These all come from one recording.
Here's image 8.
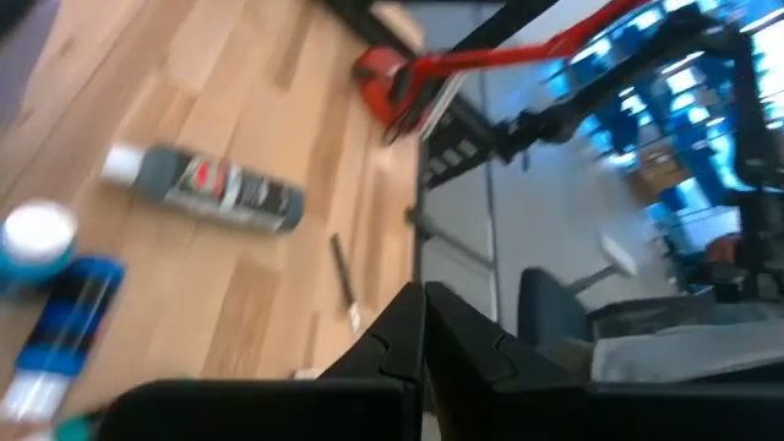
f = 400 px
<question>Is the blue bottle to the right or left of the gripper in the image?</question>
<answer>left</answer>
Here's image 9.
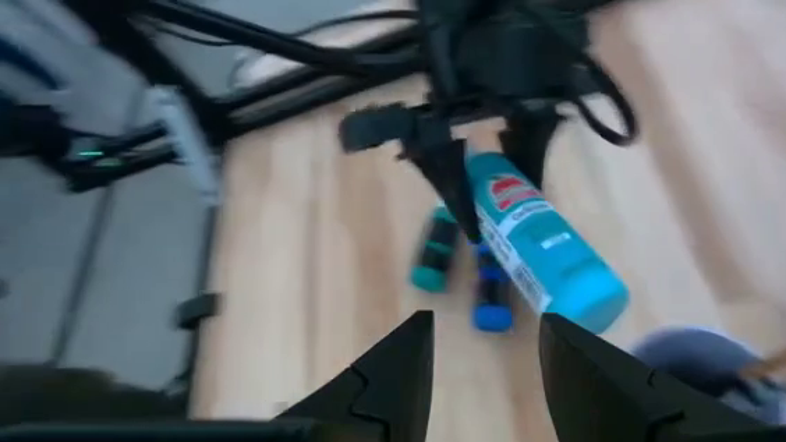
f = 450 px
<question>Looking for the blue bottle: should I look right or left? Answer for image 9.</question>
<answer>right</answer>
